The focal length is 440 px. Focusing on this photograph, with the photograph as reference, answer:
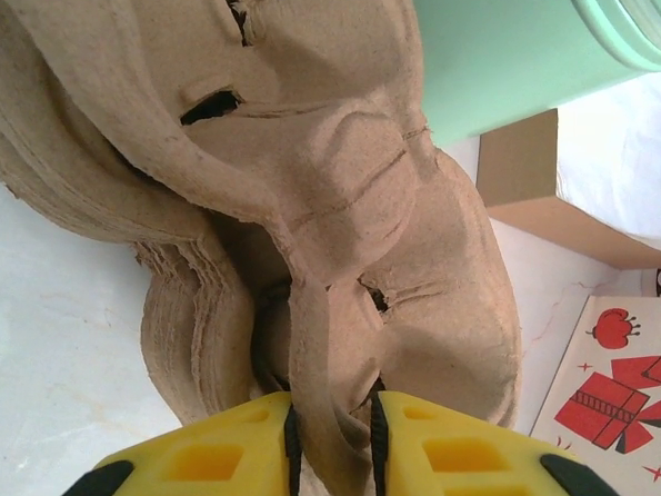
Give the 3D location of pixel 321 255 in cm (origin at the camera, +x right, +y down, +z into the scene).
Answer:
(-0.2, 0.2, 10.0)

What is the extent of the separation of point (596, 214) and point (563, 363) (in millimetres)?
121

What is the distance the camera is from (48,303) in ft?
0.532

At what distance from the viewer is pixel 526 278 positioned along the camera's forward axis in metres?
0.318

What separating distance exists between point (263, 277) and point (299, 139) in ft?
0.122

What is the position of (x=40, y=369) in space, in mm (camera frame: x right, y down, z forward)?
(-107, 45, 159)

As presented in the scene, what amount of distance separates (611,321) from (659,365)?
0.052m

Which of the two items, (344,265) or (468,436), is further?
(344,265)

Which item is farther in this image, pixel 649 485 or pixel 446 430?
pixel 649 485

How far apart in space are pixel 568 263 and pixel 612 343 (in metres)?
0.067

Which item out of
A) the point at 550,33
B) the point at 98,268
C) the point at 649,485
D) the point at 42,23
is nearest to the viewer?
the point at 42,23

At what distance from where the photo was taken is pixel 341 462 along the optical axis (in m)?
0.087

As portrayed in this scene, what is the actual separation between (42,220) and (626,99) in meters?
0.383

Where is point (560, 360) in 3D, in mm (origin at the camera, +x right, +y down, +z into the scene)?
(177, 87, 333)

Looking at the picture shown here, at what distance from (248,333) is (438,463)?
5.6 centimetres

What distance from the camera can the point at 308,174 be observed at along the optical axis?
9.8 centimetres

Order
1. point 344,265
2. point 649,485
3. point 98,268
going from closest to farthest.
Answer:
point 344,265, point 98,268, point 649,485

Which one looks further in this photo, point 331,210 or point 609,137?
point 609,137

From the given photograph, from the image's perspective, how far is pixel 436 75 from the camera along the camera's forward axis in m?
0.169

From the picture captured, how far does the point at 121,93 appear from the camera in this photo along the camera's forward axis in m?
0.074

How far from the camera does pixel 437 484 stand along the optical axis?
0.186 ft

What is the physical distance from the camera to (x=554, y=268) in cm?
33.8

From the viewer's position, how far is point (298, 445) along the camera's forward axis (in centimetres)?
8.1
